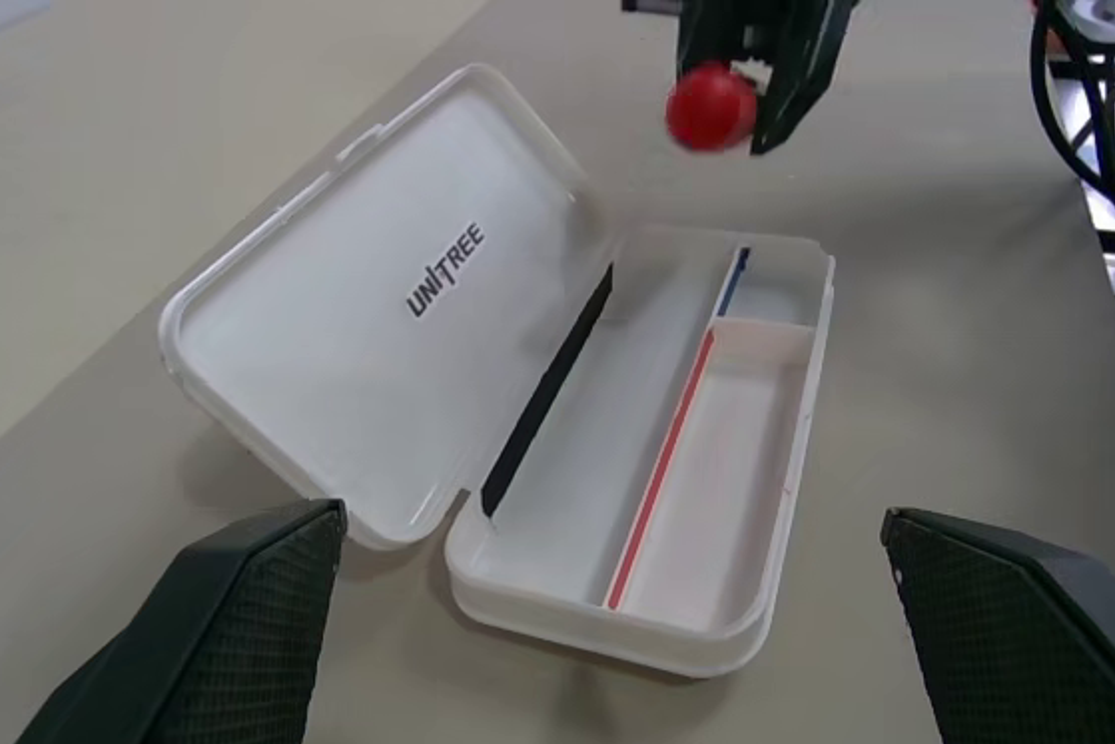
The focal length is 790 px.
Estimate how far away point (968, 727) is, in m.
0.083
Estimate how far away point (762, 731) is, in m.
0.187
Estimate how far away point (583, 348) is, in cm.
29.0
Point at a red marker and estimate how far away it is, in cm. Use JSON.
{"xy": [713, 100], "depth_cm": 20.7}
